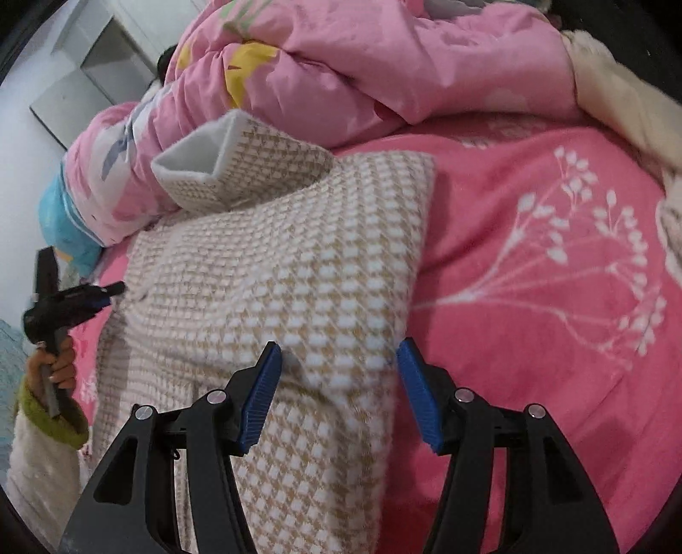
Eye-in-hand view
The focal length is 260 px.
**Question:** In this image, is point [153, 334] over 100 millimetres away from the camera?
**Answer:** yep

**Question:** depth of point [177, 353]
A rough figure will do. Reply in plain English.
**Answer:** The camera's distance to point [177, 353] comes out to 170 millimetres.

**Question:** What distance is there between point [468, 358] and point [303, 494]? A rough figure will do. Reply in plain English.
**Answer:** A straight line from point [468, 358] to point [303, 494] would be 112 millimetres long.

**Question:** Which is closer: point [238, 239], point [303, 494]? Reply in plain English.
**Answer:** In the depth comparison of point [238, 239] and point [303, 494], the closer one is point [303, 494].

